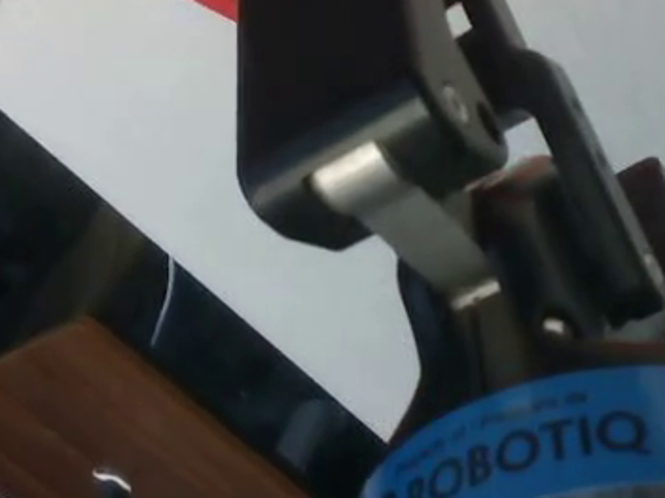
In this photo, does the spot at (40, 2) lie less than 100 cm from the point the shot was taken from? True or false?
True.
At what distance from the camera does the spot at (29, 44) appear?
I'd say 64.3 cm.
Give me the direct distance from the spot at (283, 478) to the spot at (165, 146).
Roughly 42.1 cm.
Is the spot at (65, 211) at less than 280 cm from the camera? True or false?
True.
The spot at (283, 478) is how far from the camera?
Somewhere near 99.7 cm.
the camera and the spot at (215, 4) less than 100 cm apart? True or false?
True.
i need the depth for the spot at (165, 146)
About 66.5 cm from the camera.
